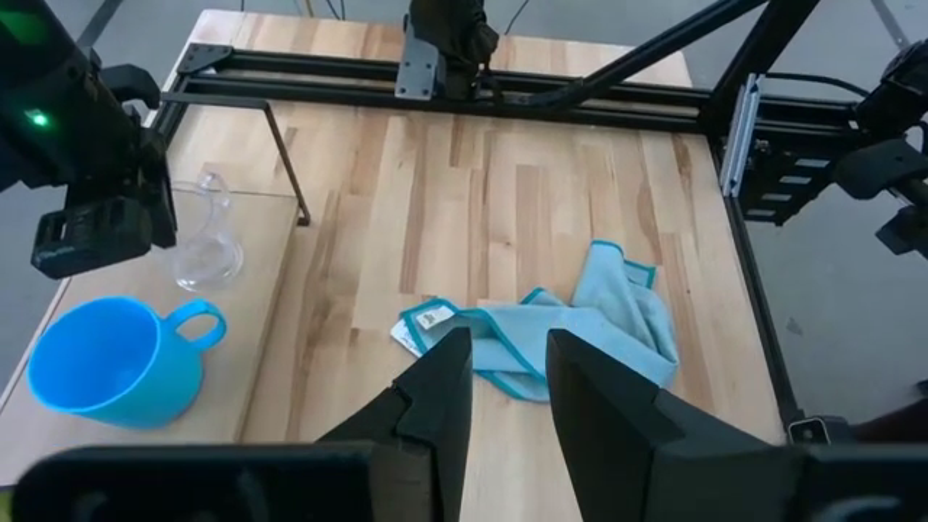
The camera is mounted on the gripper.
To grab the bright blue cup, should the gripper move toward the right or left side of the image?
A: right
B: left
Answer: B
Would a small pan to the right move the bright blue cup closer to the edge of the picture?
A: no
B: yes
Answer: B
